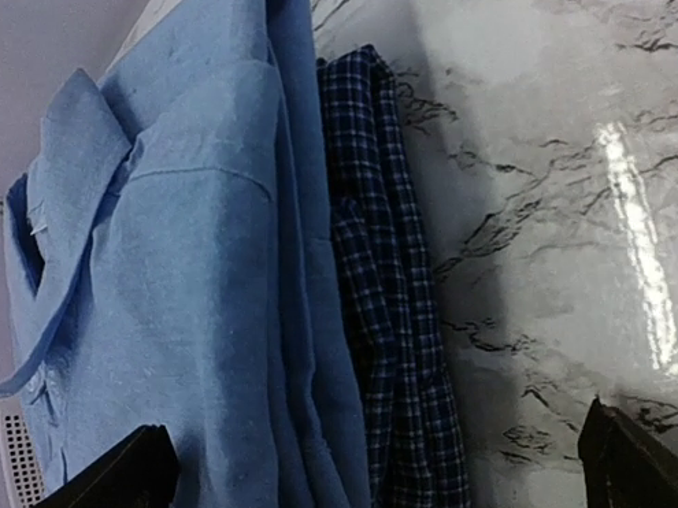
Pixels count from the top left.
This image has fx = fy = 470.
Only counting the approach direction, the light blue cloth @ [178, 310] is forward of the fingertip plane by 0.014 m.
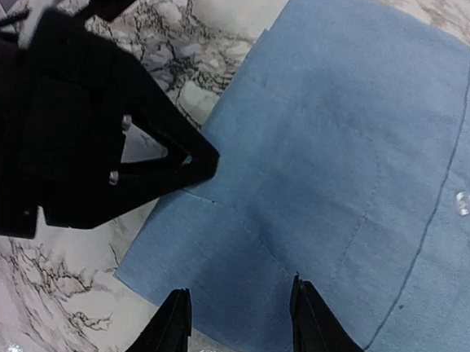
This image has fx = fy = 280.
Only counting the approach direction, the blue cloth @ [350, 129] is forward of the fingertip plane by 0.080 m.
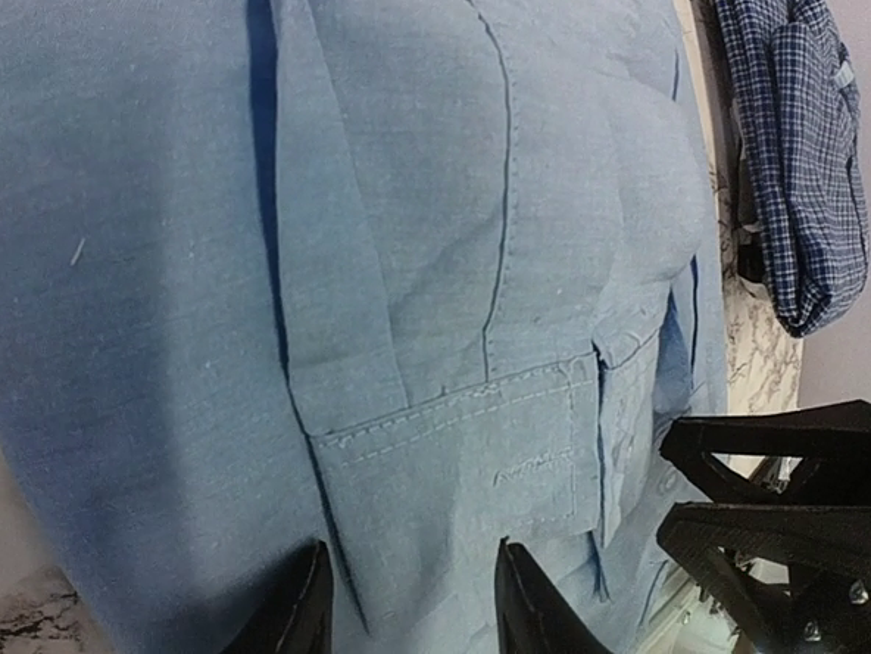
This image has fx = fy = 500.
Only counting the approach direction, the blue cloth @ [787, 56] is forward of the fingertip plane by 0.145 m.
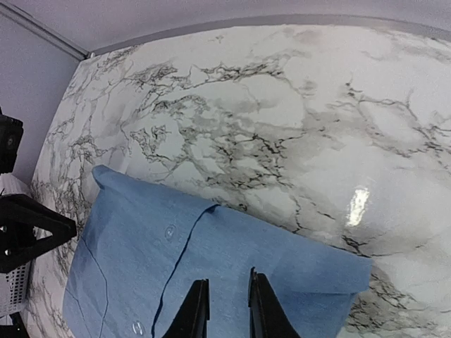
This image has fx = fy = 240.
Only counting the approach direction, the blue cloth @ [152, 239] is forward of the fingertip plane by 0.094 m.
